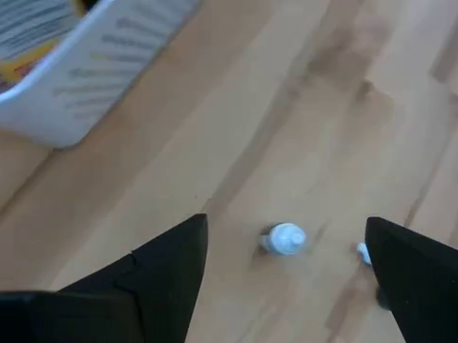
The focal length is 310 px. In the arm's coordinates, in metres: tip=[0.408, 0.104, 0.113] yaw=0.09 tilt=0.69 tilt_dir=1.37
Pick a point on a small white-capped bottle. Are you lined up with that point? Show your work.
Small white-capped bottle: at (284, 237)
Where the gripper would land if lowered vertically: (242, 247)
Offset right in the image ≈ 0.015 m
Offset up in the image ≈ 0.003 m
Image right, in the arm's axes = (cos(yaw), sin(yaw)) = (cos(0.09), sin(0.09)) = (0.996, 0.090)
Image up, in the arm's axes = (-sin(yaw), cos(yaw)) = (-0.090, 0.996)
Move = offset right · image right + offset up · image up = 0.015 · (0.996, 0.090) + 0.003 · (-0.090, 0.996) = (0.015, 0.004) m
Target = tip + move = (0.408, 0.104) + (0.015, 0.004) = (0.423, 0.108) m
Length of the move = √(0.015² + 0.004²) = 0.016 m
Lined up (within 0.02 m)? 0.016 < 0.02, so yes
